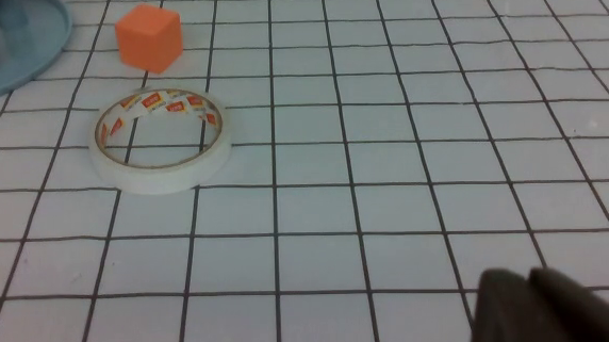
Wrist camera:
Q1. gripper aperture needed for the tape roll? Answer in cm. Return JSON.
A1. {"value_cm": 9.1}

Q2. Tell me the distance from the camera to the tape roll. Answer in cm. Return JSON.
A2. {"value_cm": 40.3}

